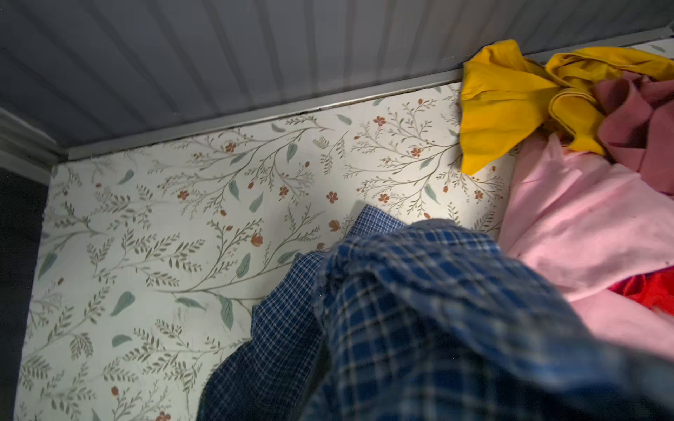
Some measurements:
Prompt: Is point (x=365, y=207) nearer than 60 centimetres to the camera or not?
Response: Yes

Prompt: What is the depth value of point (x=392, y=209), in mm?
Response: 334 millimetres

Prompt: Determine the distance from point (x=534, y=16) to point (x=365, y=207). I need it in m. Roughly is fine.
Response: 0.41 metres

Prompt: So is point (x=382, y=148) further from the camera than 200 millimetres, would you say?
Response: Yes

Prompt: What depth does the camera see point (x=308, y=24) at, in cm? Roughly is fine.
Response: 31 centimetres

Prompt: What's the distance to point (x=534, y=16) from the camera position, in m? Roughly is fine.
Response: 0.39 metres

